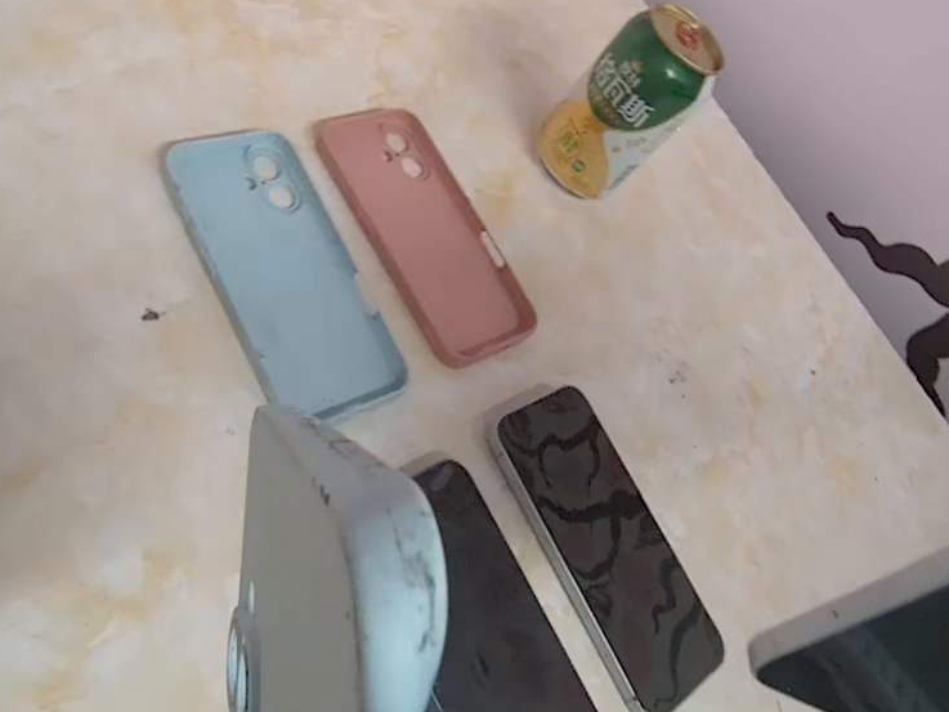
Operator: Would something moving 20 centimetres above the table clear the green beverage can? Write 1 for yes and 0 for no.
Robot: 1
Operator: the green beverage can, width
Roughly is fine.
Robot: Best guess: 6 centimetres.
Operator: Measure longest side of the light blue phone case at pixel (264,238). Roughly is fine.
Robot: About 15 centimetres, I think.
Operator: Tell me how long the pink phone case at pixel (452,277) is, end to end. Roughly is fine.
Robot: I'd put the pink phone case at pixel (452,277) at 15 centimetres.
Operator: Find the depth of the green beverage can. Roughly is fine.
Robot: I'd estimate 50 centimetres.
